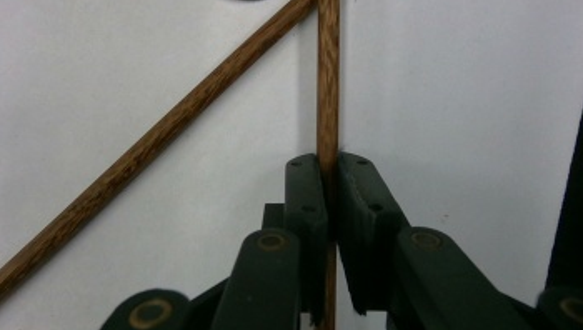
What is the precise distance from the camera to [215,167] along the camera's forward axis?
0.362 ft

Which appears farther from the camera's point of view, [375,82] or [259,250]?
[375,82]

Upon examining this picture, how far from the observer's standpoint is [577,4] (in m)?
0.103

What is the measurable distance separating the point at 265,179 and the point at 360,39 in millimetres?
50

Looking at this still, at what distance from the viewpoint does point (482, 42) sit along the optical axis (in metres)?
0.105

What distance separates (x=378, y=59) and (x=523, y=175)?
57 mm

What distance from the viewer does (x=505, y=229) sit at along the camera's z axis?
11.0 centimetres

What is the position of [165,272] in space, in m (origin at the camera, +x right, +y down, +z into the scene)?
(-0.039, 0.034, 0.114)

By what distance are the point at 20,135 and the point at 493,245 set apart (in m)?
0.149

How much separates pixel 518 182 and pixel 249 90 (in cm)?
8.6

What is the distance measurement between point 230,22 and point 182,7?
1.5 centimetres

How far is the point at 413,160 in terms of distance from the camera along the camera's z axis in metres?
0.109

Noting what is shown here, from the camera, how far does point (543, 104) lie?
106 mm

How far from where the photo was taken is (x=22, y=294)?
4.56 inches

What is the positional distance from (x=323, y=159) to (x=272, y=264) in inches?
1.88

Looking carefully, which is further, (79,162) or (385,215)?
(79,162)

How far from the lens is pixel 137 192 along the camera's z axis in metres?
0.112

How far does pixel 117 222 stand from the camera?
0.113 m

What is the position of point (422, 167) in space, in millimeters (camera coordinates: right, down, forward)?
(40, 1, 109)

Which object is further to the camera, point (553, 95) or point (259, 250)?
point (553, 95)

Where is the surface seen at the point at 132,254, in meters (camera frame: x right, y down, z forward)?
(-0.050, 0.028, 0.114)
